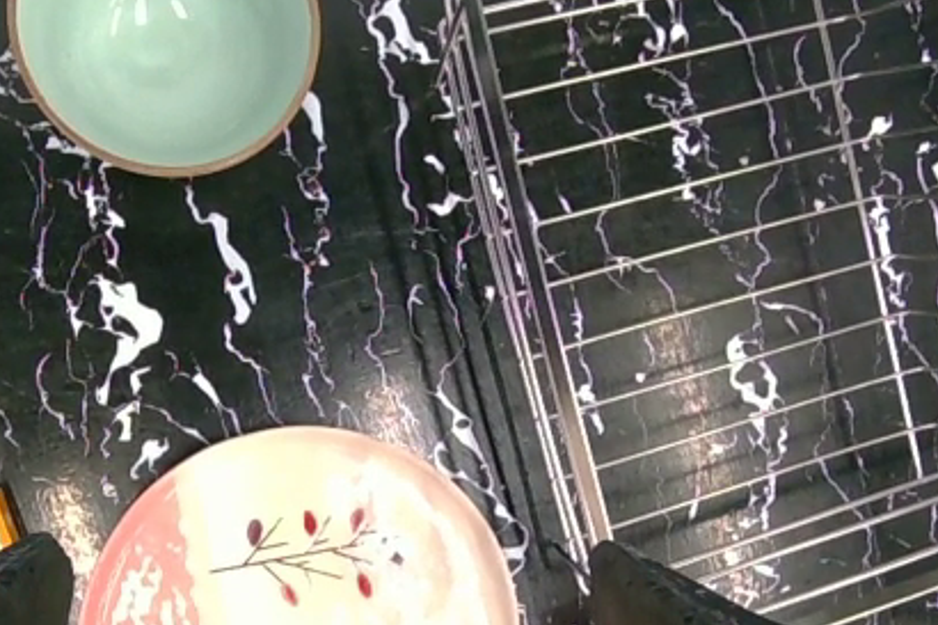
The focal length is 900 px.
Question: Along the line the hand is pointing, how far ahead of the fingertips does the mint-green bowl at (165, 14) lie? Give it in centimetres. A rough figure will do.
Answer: 30

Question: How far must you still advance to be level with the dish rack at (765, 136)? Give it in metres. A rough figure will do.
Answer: 0.34

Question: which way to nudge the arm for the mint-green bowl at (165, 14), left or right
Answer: left

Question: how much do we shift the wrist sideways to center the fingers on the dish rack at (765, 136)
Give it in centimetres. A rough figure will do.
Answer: right: 22

